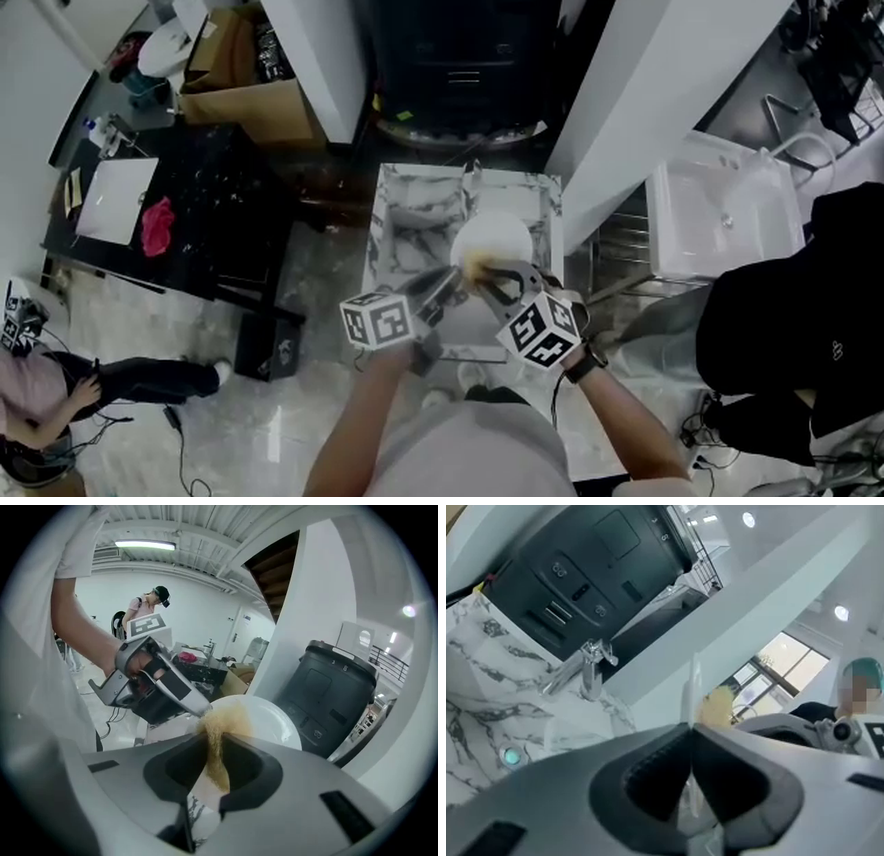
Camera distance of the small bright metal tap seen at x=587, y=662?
28.3 cm
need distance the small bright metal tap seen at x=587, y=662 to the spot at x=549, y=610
51.5 cm
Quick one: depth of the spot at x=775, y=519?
252.5 cm
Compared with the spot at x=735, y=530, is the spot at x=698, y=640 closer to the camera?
Yes
